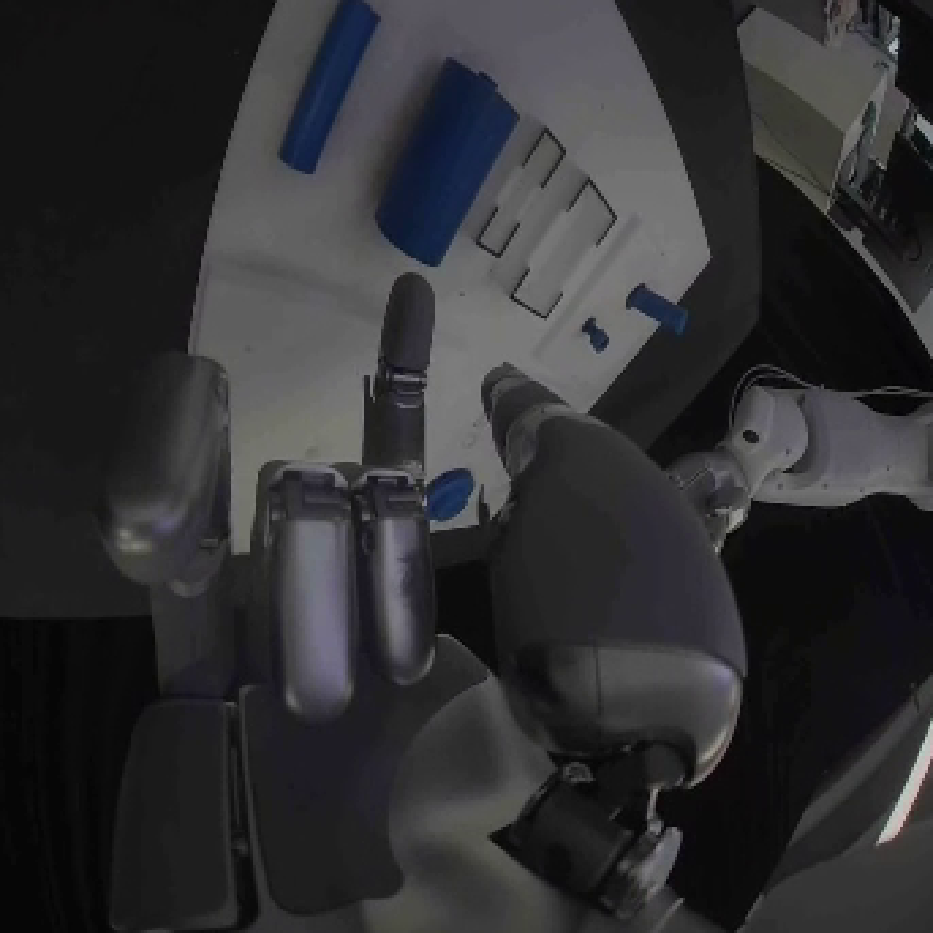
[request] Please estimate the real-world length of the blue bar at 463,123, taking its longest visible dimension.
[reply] 59 millimetres.
